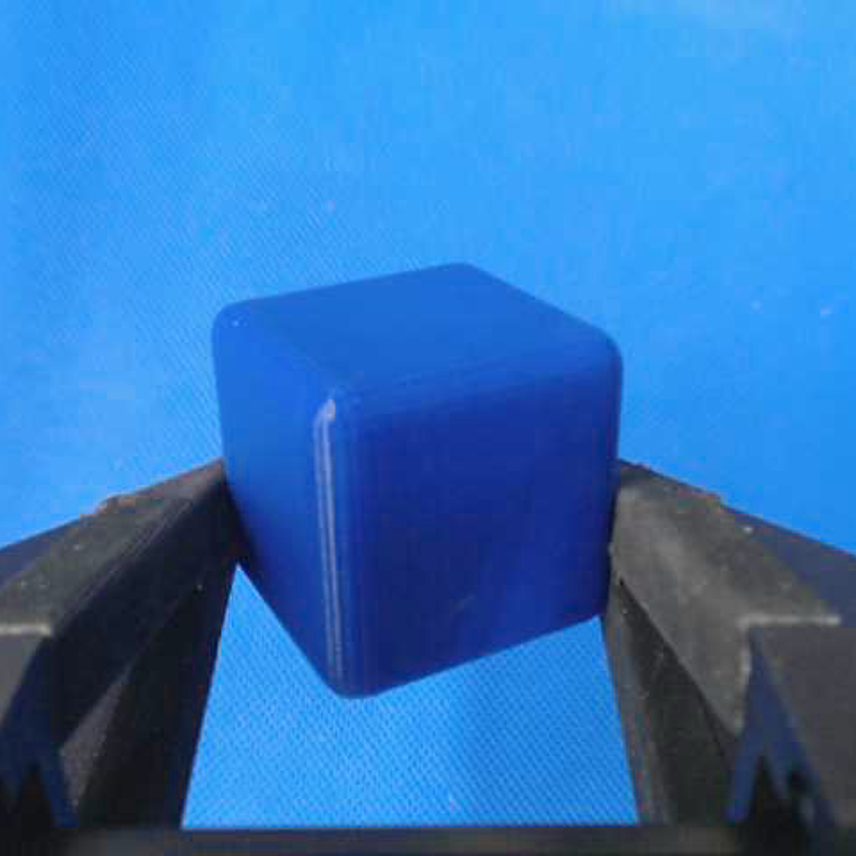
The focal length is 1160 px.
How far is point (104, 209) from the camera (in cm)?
24.0
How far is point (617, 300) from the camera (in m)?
0.237
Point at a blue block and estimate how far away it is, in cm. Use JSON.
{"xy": [423, 419], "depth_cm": 11.8}
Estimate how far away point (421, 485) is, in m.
0.121
